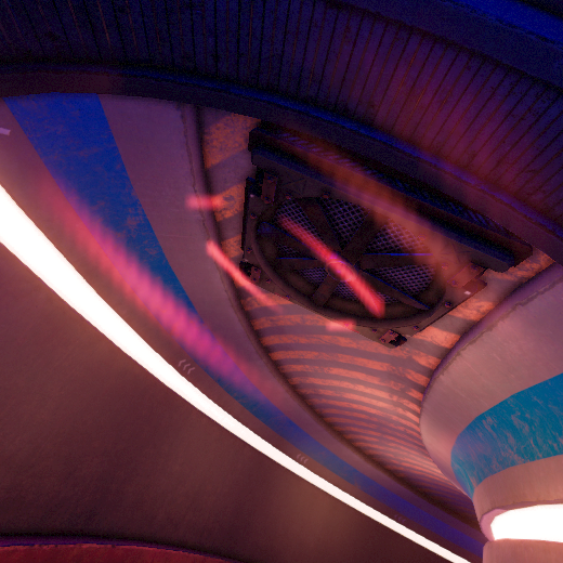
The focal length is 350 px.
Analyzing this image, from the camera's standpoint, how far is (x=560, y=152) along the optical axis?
4.98 metres

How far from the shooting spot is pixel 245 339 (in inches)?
657

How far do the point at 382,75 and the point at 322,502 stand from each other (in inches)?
1313

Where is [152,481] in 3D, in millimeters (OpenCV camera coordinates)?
(-6378, 9826, 17382)

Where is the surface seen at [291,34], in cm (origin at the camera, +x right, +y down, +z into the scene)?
(16, -385, 528)

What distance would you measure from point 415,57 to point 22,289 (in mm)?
10042

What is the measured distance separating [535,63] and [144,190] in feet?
26.7

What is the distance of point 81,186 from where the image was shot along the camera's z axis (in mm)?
8326

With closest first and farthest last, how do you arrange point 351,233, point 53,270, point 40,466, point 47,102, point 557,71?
point 557,71
point 47,102
point 351,233
point 53,270
point 40,466

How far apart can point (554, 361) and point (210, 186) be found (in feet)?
30.0

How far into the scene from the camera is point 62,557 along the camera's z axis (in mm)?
12826

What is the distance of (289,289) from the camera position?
1115 centimetres

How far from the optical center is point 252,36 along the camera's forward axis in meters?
5.42

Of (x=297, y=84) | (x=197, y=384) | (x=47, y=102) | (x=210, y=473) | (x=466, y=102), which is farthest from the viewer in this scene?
(x=210, y=473)

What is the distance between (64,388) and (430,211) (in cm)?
1214

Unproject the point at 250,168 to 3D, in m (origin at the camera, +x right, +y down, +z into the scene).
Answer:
(-0.77, -2.85, 8.62)

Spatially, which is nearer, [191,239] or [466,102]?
[466,102]

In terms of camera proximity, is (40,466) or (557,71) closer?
(557,71)

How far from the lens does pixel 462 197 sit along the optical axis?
6.05m

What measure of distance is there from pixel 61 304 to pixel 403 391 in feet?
46.1

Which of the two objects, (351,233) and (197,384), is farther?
(197,384)

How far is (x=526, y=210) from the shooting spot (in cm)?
568

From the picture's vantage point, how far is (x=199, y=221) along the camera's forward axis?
9.92m
